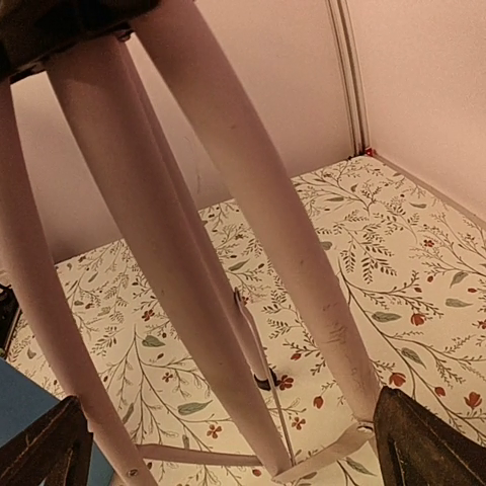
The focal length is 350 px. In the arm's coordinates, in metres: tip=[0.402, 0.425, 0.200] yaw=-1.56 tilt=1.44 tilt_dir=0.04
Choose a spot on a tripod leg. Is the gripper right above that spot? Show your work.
Tripod leg: pixel (97, 95)
Spot straight below the gripper: below the image
Gap right in the image ≈ -0.004 m
Gap up in the image ≈ 0.018 m
Image right, in the arm's axes = (cos(yaw), sin(yaw)) = (cos(-1.56), sin(-1.56)) = (0.011, -1.000)
Image up, in the arm's axes = (-sin(yaw), cos(yaw)) = (1.000, 0.011)
Move = gap right · image right + gap up · image up = -0.004 · (0.011, -1.000) + 0.018 · (1.000, 0.011) = (0.018, 0.004) m
Target = tip + move = (0.402, 0.425) + (0.018, 0.004) = (0.420, 0.429) m
Distance to move = √(0.018² + 0.004²) = 0.018 m
Lined up (within 0.02 m)? 0.018 < 0.02, so yes
